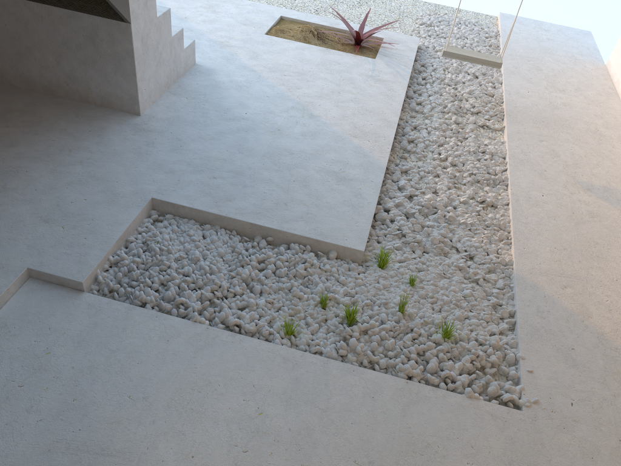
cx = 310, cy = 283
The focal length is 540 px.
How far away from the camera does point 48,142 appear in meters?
3.17

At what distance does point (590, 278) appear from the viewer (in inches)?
118

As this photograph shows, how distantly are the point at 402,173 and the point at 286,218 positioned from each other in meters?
1.10

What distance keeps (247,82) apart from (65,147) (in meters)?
1.51

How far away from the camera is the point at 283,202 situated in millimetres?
3041

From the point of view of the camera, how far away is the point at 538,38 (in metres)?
5.84

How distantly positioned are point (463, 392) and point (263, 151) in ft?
6.34

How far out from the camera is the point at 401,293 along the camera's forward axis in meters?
2.72

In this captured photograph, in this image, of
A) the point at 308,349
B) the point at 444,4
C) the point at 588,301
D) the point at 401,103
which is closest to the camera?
the point at 308,349

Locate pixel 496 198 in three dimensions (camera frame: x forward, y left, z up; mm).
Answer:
(3532, -1226, 564)

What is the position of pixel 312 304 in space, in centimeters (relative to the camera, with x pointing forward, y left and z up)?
(261, -1, -10)

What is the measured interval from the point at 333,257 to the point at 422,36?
376cm

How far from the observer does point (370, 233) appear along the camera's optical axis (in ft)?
10.1

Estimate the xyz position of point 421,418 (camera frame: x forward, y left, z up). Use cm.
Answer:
(221, -46, -55)

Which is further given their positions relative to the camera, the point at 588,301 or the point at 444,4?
the point at 444,4

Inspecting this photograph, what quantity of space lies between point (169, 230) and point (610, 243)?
2615mm

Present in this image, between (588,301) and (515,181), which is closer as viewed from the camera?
(588,301)

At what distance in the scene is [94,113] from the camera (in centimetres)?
347

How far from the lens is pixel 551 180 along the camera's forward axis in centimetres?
371

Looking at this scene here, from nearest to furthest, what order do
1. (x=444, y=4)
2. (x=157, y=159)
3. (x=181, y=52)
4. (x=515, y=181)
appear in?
(x=157, y=159) → (x=515, y=181) → (x=181, y=52) → (x=444, y=4)

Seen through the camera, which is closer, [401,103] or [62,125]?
[62,125]

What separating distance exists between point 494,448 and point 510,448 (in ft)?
0.23

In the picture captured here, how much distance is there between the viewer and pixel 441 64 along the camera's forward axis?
5015 millimetres
